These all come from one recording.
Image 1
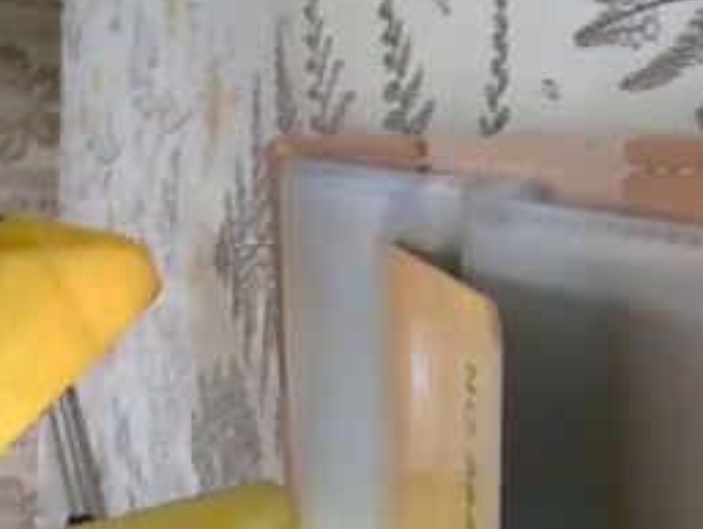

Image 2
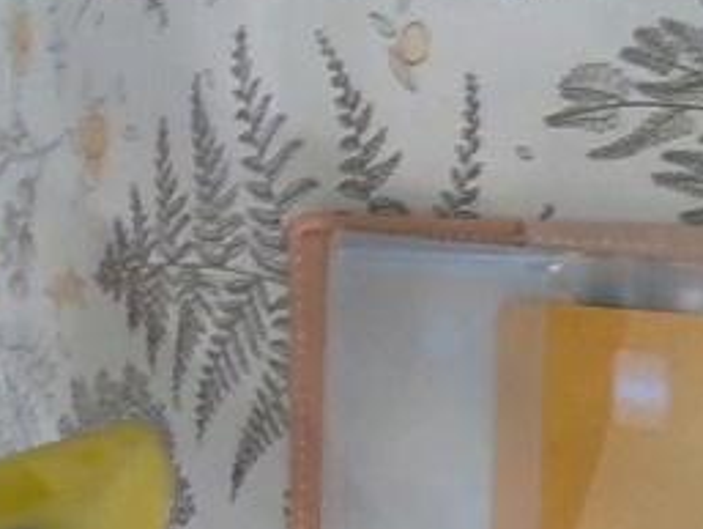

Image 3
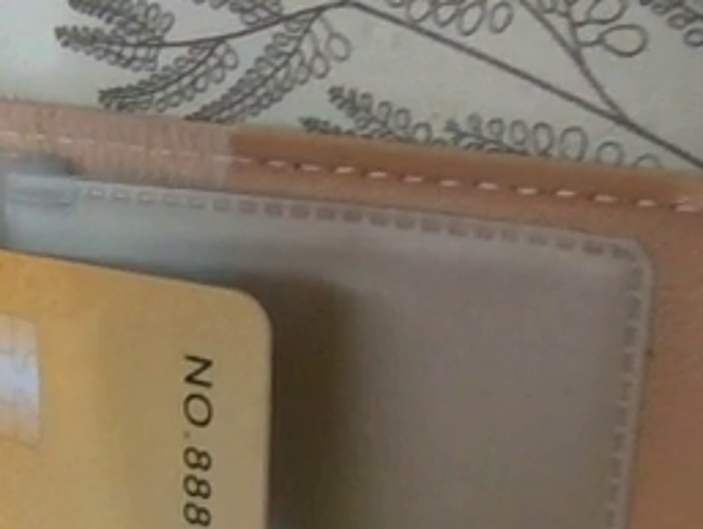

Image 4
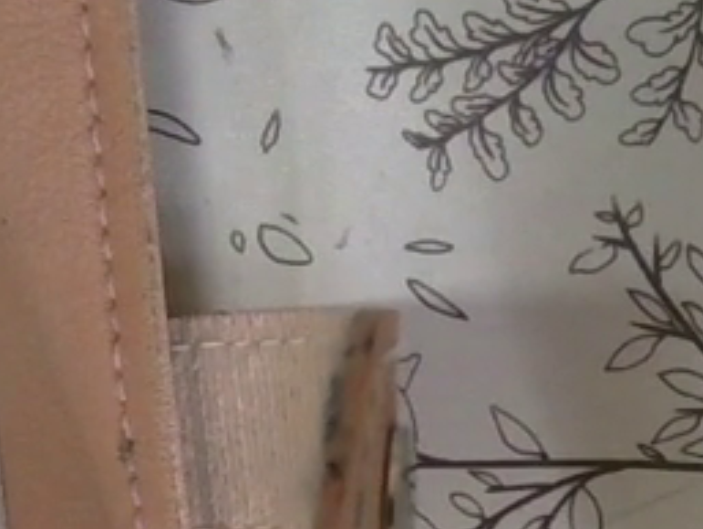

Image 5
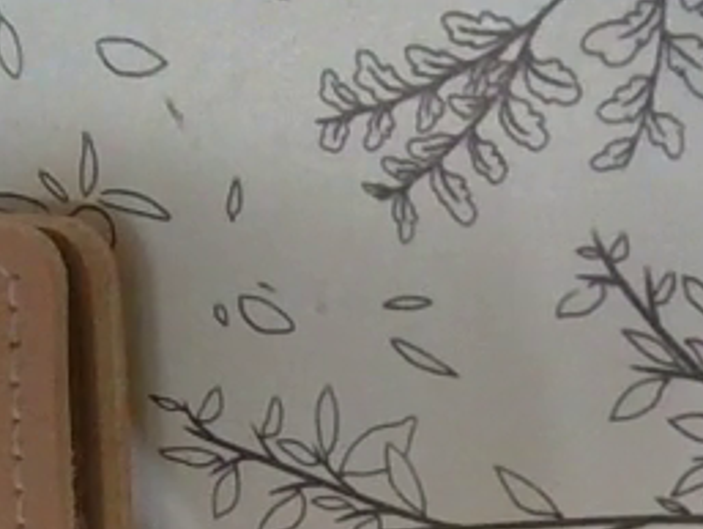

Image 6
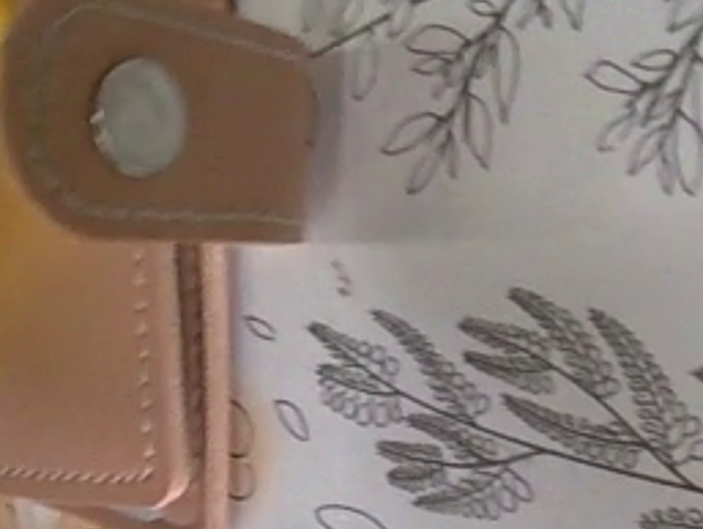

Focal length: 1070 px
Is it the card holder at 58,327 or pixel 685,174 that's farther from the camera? the card holder at 58,327
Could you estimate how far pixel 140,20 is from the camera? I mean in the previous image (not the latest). 3.5 inches
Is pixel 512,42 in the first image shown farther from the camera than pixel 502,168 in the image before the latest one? yes
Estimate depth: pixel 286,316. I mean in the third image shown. 3.7 inches
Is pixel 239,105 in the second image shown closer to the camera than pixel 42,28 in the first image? yes
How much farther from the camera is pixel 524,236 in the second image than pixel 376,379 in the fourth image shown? 3.1 inches
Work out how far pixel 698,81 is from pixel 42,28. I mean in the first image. 23.2 inches
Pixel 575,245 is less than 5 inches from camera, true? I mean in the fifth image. yes
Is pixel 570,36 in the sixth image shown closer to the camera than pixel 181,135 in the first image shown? yes
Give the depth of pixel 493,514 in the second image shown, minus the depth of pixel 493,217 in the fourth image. 3.2 inches
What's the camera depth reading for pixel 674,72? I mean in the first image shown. 3.8 inches
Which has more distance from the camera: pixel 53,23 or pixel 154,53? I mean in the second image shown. pixel 53,23
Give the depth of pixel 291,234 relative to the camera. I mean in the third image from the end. 3.7 inches
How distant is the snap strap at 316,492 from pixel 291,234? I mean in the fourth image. 0.9 inches
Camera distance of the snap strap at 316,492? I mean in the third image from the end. 3.7 inches
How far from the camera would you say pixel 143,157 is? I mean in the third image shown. 3.9 inches
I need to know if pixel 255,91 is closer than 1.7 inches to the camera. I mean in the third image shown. no
